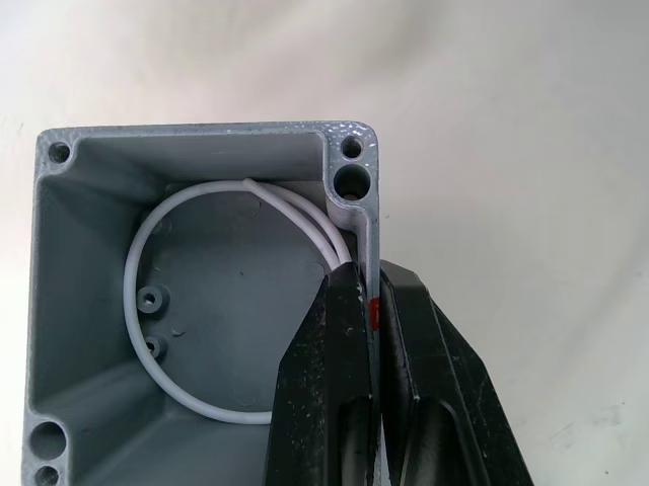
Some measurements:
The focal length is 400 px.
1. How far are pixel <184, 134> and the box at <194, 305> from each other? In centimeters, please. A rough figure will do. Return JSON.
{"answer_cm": 5}
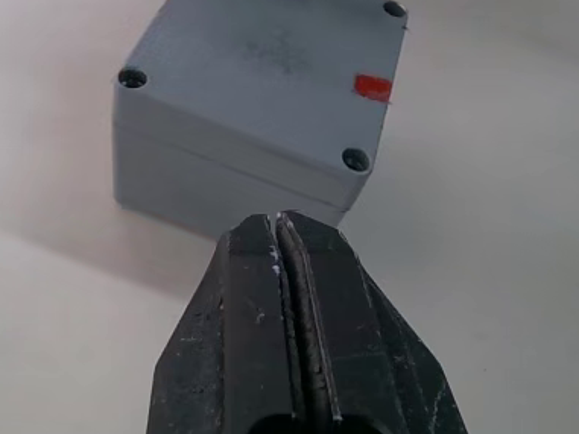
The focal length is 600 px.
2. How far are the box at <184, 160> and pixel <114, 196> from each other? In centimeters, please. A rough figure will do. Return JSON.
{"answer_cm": 4}
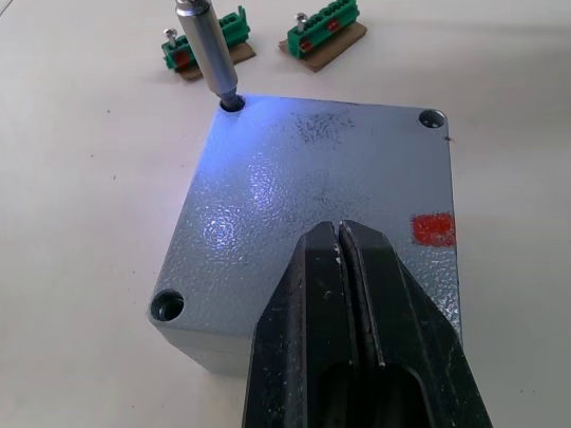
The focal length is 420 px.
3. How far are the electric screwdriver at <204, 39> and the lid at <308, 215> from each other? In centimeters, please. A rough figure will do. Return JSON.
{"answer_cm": 6}
